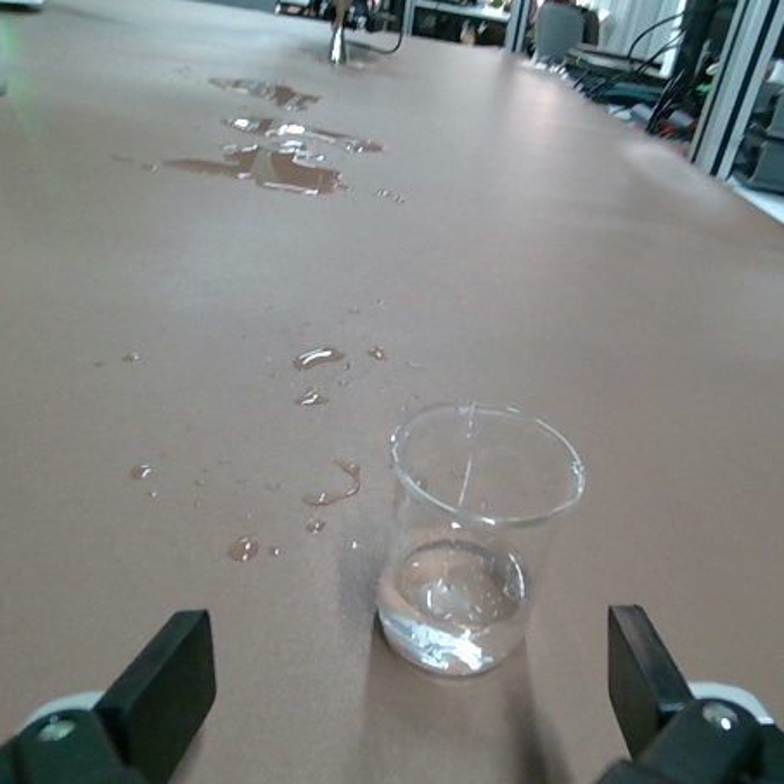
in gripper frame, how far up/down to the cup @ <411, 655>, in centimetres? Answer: down: 2.3
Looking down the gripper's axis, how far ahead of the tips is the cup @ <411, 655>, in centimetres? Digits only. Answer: 2.2
